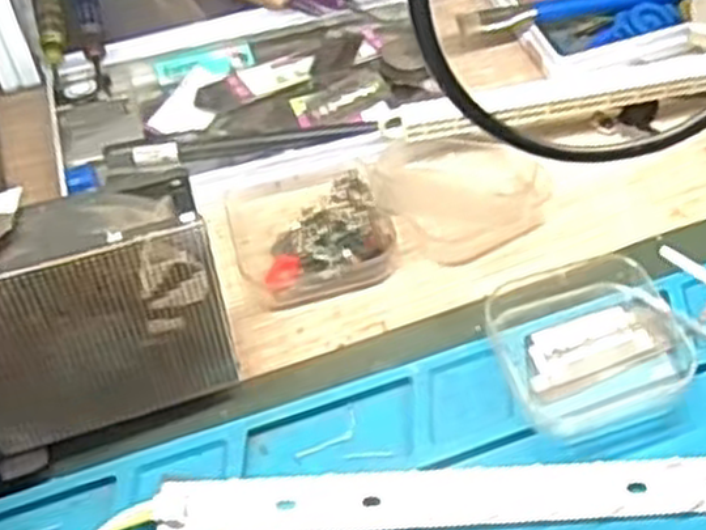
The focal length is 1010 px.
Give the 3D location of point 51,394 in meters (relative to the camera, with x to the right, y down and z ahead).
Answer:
(-0.094, 0.040, 0.333)

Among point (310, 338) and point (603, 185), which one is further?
point (603, 185)

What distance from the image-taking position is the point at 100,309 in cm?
31.8

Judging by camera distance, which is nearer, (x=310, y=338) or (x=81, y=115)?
(x=310, y=338)

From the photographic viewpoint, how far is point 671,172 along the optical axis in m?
0.42

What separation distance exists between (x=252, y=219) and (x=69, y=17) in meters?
0.15

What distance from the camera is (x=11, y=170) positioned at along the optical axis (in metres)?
0.44

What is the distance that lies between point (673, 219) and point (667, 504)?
0.443 feet

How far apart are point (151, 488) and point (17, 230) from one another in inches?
3.77

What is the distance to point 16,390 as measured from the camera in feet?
1.08

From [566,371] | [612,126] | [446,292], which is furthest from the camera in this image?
[612,126]

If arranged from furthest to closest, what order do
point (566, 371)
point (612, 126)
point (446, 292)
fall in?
point (612, 126) > point (446, 292) > point (566, 371)

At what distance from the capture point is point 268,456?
347mm

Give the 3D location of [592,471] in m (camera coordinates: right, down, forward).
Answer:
(0.079, 0.068, 0.329)

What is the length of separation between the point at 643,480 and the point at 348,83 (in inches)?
9.10

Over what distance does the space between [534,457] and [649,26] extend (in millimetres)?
245

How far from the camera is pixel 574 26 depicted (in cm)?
49.0

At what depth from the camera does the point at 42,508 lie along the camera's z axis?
1.126 ft

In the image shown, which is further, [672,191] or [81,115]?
[81,115]

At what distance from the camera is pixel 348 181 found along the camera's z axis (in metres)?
0.42

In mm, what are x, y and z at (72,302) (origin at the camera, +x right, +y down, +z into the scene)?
(-82, 11, 311)

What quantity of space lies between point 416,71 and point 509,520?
0.751 ft

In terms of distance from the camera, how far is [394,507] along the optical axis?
327 mm
